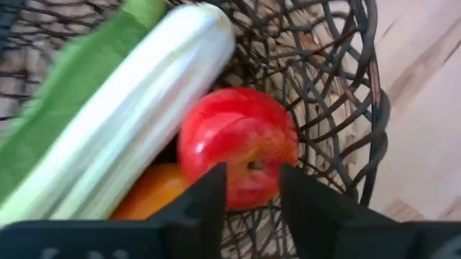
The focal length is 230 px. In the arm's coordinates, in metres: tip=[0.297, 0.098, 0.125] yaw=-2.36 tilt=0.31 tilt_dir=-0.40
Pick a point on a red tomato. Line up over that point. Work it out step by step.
Red tomato: pixel (238, 146)
Going straight down, the gripper lands at: (258, 144)
Error right in the picture ~ -0.011 m
Error up in the picture ~ 0.008 m
Picture right, in the arm's axes = (cos(yaw), sin(yaw)) = (cos(-2.36), sin(-2.36)) = (-0.710, -0.704)
Picture up, in the arm's axes = (-sin(yaw), cos(yaw)) = (0.704, -0.710)
Move = error right * picture right + error up * picture up = -0.011 * (-0.710, -0.704) + 0.008 * (0.704, -0.710) = (0.013, 0.002) m
Target = tip + move = (0.297, 0.098) + (0.013, 0.002) = (0.310, 0.100) m
Distance to move = sqrt(0.013**2 + 0.002**2) = 0.013 m
Lined up to begin with (within 0.02 m)? 0.013 < 0.02, so yes
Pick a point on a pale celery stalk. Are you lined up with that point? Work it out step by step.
Pale celery stalk: pixel (123, 123)
Going straight down, the gripper lands at: (258, 144)
Error right in the picture ~ -0.084 m
Error up in the picture ~ 0.023 m
Picture right, in the arm's axes = (cos(yaw), sin(yaw)) = (cos(-2.36), sin(-2.36)) = (-0.710, -0.704)
Picture up, in the arm's axes = (-sin(yaw), cos(yaw)) = (0.704, -0.710)
Move = error right * picture right + error up * picture up = -0.084 * (-0.710, -0.704) + 0.023 * (0.704, -0.710) = (0.076, 0.043) m
Target = tip + move = (0.297, 0.098) + (0.076, 0.043) = (0.373, 0.141) m
Distance to move = sqrt(0.076**2 + 0.043**2) = 0.087 m
Lined up (within 0.02 m)? 0.087 >= 0.02, so no
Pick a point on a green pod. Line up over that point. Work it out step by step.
Green pod: pixel (65, 85)
Going straight down, the gripper lands at: (258, 144)
Error right in the picture ~ -0.127 m
Error up in the picture ~ 0.048 m
Picture right, in the arm's axes = (cos(yaw), sin(yaw)) = (cos(-2.36), sin(-2.36)) = (-0.710, -0.704)
Picture up, in the arm's axes = (-sin(yaw), cos(yaw)) = (0.704, -0.710)
Move = error right * picture right + error up * picture up = -0.127 * (-0.710, -0.704) + 0.048 * (0.704, -0.710) = (0.124, 0.055) m
Target = tip + move = (0.297, 0.098) + (0.124, 0.055) = (0.421, 0.153) m
Distance to move = sqrt(0.124**2 + 0.055**2) = 0.136 m
Lined up to begin with (within 0.02 m)? 0.136 >= 0.02, so no
